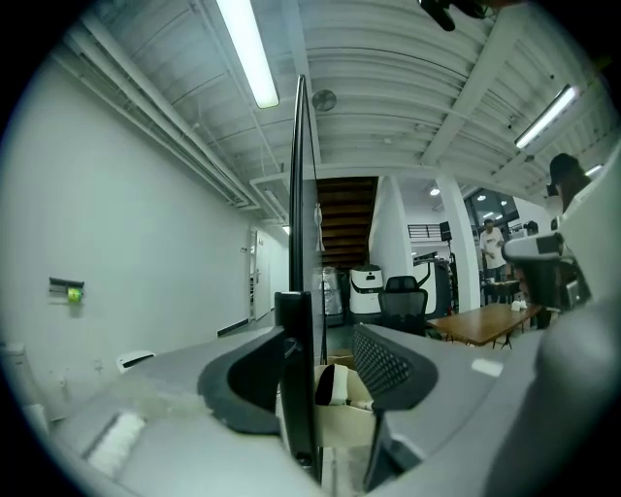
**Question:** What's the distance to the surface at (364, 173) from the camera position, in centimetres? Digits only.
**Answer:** 191.3

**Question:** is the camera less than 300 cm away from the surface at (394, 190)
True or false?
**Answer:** True

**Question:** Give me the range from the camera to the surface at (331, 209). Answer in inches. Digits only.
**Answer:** 104.6

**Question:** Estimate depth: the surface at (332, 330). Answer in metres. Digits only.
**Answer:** 2.245

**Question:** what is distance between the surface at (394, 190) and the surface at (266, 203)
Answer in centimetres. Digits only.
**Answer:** 230.1

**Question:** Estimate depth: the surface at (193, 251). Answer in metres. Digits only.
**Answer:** 1.621

